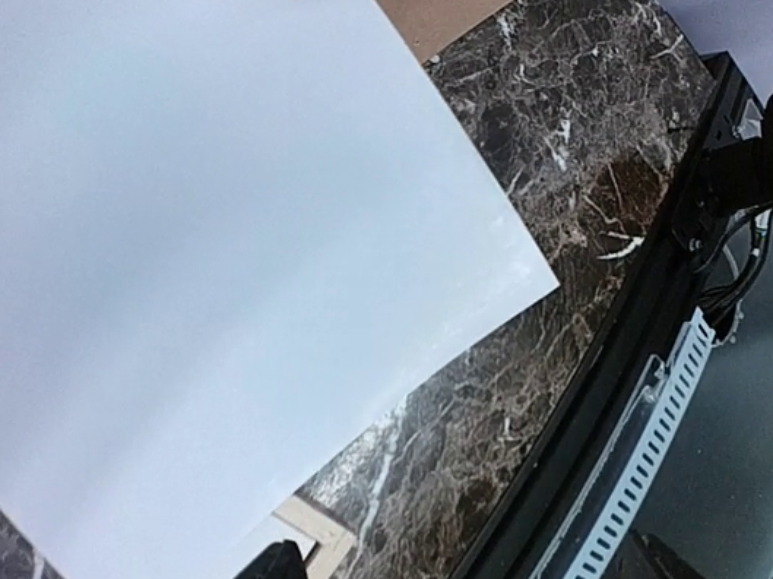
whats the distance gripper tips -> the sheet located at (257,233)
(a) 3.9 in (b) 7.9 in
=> b
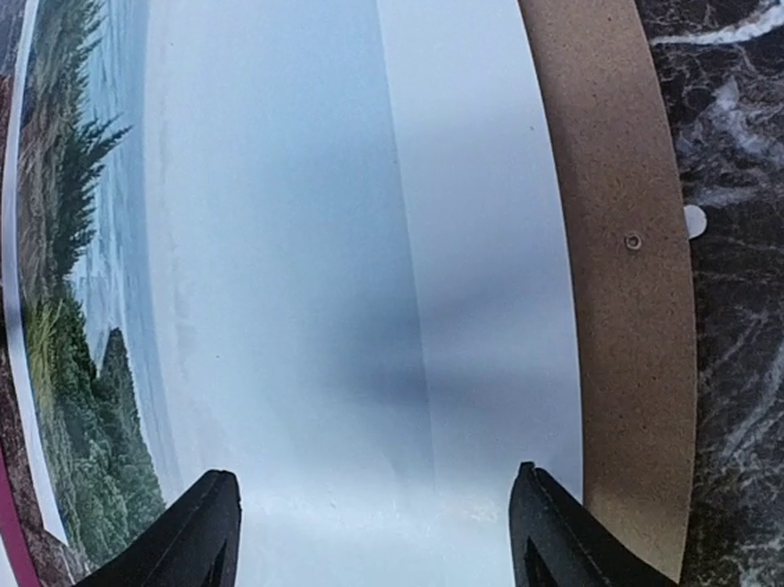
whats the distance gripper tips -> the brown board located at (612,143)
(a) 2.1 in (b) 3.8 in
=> b
